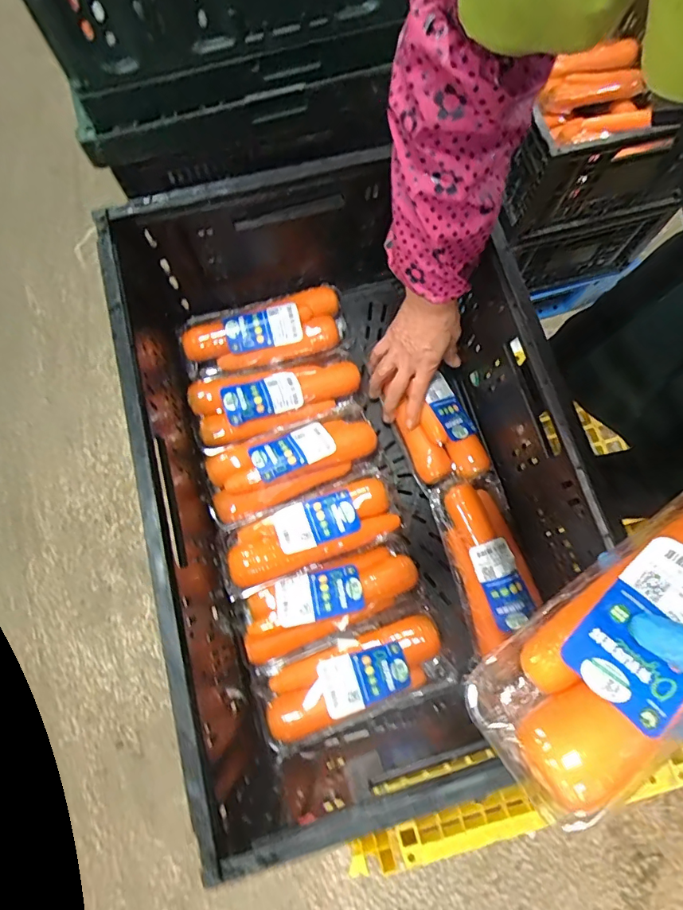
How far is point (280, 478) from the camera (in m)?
0.581
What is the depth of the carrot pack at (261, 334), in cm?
65.8
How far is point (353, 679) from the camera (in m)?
0.532
